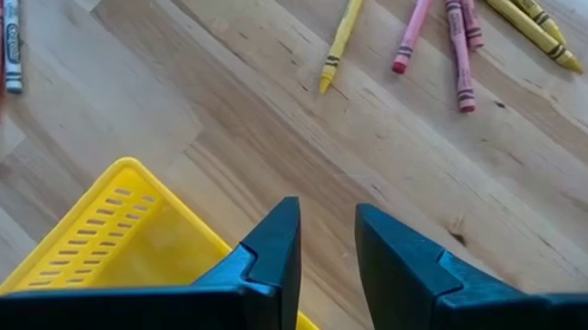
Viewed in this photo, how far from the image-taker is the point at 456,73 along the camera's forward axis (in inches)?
9.72

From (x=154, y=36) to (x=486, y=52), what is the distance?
223mm

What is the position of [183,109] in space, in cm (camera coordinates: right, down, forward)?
(-7.3, -3.7, 25.4)

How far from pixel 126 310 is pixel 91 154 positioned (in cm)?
24.7

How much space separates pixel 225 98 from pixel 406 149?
4.80 inches

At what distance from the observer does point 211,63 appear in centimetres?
25.6

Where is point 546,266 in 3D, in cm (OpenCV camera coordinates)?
(15.3, 6.2, 23.1)

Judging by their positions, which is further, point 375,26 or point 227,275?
point 375,26

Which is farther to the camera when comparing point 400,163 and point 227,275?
point 400,163

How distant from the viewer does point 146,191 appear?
0.22 m

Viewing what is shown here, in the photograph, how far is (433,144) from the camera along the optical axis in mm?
243

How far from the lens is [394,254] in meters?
0.08

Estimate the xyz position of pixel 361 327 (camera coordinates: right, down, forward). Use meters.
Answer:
(0.041, 0.097, 0.233)

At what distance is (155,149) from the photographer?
0.826ft

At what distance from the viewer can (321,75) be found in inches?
9.91

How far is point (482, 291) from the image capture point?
6.1cm

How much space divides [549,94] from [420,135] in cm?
8.8

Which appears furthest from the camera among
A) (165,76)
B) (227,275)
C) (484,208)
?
(165,76)

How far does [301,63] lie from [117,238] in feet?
0.52

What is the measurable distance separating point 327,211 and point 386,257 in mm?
162

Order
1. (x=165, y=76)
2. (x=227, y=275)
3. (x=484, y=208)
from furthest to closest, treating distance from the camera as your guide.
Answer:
1. (x=165, y=76)
2. (x=484, y=208)
3. (x=227, y=275)

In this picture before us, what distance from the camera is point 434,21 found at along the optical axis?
0.25m
